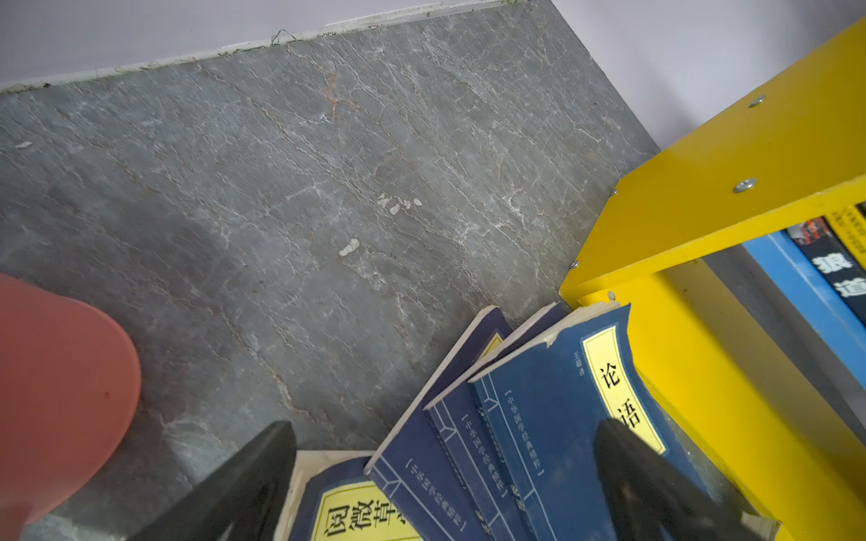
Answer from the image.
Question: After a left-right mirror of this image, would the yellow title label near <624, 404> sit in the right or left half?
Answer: left

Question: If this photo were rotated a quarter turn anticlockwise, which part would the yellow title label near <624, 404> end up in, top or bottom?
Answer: top

